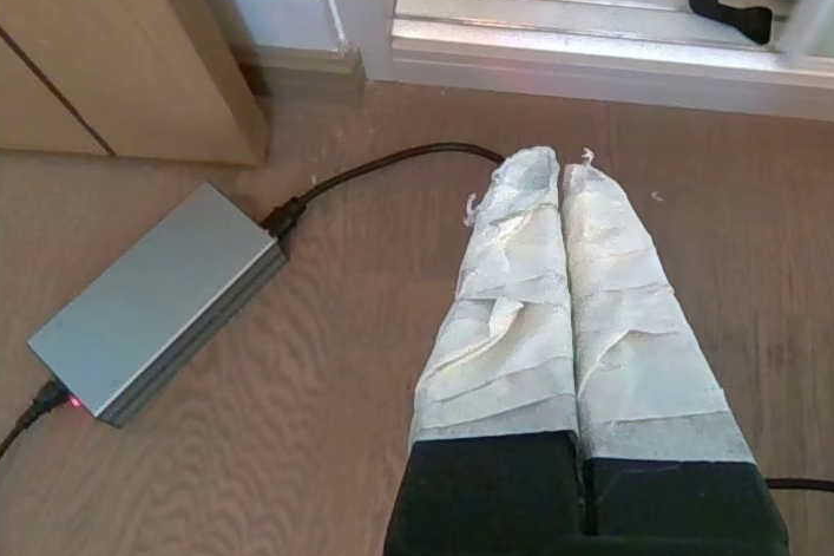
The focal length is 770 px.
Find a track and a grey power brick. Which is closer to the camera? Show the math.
Track: at (549, 7), depth ≈ 82.2 cm
Grey power brick: at (155, 300), depth ≈ 70.4 cm
Depths: 70.4 < 82.2
Answer: grey power brick
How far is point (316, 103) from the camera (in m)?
0.86
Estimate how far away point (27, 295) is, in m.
0.77
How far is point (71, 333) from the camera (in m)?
0.69
